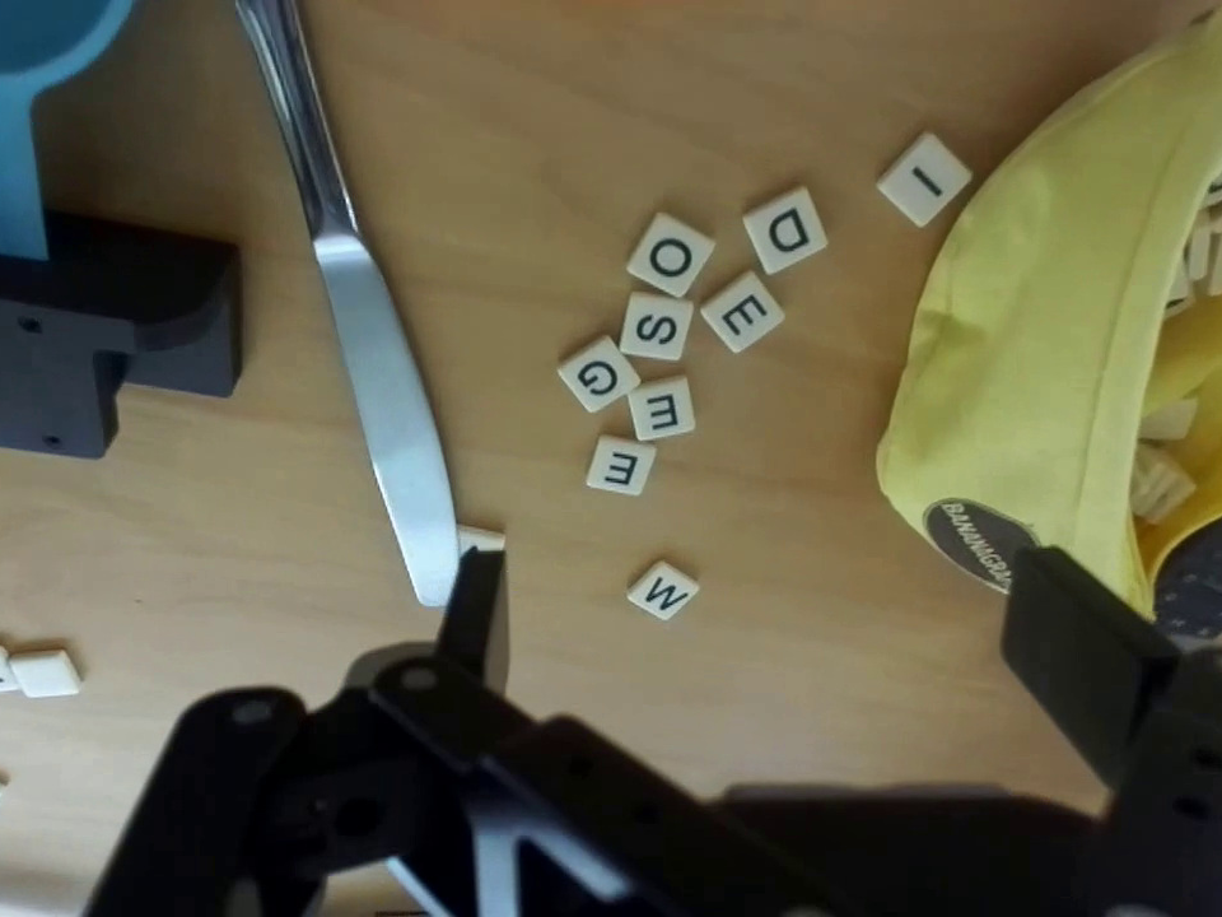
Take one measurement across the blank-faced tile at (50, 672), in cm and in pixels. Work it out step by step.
Actual size ≈ 2.2 cm
Edge pixels: (14, 678), (76, 669)
Size in pixels = √((76 − 14)² + (678 − 669)²) = 63 px
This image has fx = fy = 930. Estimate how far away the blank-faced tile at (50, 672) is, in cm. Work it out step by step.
Distance = focal length × actual size / size in pixels = 930 × 2.2 / 63 = 32.5 cm
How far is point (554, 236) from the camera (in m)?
0.255
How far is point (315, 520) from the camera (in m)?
0.304
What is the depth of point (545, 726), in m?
0.096
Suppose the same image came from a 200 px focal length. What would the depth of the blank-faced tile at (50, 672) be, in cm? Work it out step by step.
Distance = focal length × actual size / size in pixels = 200 × 2.2 / 63 = 7.0 cm
